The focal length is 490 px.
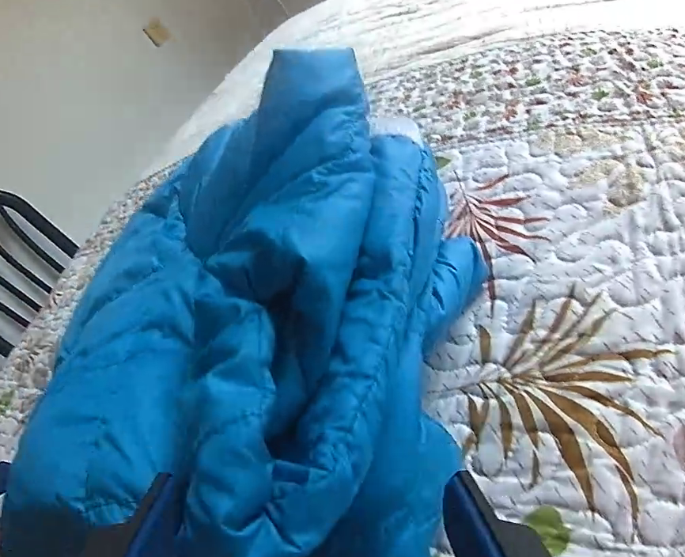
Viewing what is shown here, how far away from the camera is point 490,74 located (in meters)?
0.382

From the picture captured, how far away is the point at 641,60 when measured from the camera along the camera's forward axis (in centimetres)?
29.4

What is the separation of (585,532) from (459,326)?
0.114 meters

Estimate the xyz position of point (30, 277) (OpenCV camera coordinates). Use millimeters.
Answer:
(-765, -29, 1026)

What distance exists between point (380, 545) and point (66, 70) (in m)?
1.520

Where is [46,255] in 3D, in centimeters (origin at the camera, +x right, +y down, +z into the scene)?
(-74.3, -8.4, 106.9)

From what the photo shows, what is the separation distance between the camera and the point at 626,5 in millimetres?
376

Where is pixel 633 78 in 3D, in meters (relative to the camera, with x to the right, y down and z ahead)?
(0.209, -0.152, 0.285)

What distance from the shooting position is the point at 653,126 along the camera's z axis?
247mm

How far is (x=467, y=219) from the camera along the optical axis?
275mm

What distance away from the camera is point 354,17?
779 mm

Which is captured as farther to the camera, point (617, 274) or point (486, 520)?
point (617, 274)

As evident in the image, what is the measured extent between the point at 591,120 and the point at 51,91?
54.70 inches

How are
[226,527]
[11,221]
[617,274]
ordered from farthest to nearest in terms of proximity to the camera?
[11,221], [617,274], [226,527]

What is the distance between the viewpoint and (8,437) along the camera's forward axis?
1.403ft

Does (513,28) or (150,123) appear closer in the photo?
(513,28)

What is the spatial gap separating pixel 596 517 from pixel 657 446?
3.5 centimetres

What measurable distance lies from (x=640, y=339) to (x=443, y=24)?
49.9 centimetres

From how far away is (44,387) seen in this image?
45.1 centimetres

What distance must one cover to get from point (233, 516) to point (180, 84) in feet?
5.569

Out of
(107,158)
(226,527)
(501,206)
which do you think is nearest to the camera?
(226,527)

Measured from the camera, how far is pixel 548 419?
6.78 inches

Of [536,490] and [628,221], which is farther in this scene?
[628,221]
